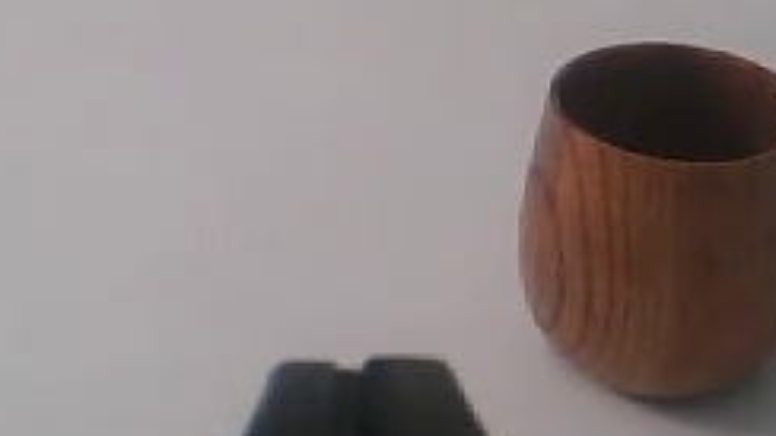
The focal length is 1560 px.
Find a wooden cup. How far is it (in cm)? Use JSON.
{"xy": [666, 208], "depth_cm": 38.1}
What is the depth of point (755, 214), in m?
0.384
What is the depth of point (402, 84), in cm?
57.3
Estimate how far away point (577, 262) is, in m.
0.400
